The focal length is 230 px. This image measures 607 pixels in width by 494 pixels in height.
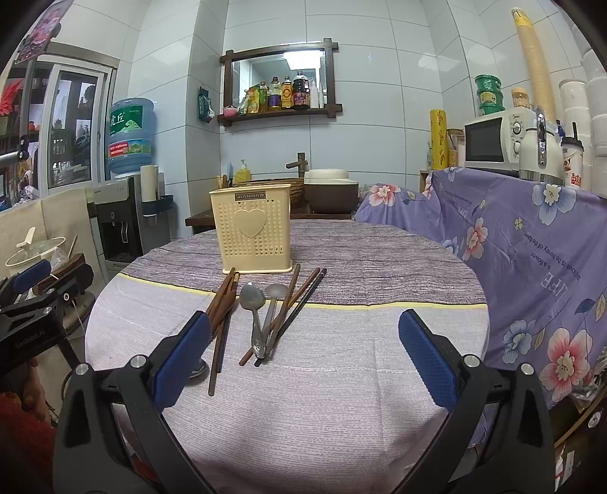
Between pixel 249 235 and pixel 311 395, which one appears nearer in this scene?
pixel 311 395

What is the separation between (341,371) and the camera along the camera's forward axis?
19.7 cm

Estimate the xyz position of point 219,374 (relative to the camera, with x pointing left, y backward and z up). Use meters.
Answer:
(0.084, -0.195, -0.128)

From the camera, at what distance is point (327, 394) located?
0.172m

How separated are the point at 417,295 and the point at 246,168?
1295 millimetres

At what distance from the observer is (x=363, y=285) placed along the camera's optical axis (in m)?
0.365

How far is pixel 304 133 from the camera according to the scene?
130.8 centimetres

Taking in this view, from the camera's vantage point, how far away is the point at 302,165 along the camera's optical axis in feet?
4.229

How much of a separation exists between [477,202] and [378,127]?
81.9cm

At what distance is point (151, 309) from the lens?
0.979 ft

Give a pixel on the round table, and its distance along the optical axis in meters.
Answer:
(379, 274), 0.395 meters

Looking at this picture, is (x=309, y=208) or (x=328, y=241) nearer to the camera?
(x=328, y=241)

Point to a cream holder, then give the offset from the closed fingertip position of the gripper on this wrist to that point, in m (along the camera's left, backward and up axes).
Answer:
(251, 228), offset (0.092, -0.267, 0.066)

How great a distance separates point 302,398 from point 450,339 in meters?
0.179

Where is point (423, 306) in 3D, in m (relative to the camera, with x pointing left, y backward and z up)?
(-0.166, -0.285, -0.084)

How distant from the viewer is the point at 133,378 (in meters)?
0.051

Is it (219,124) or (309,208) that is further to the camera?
(219,124)

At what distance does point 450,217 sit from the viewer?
91.3 cm

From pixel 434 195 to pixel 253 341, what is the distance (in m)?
1.138
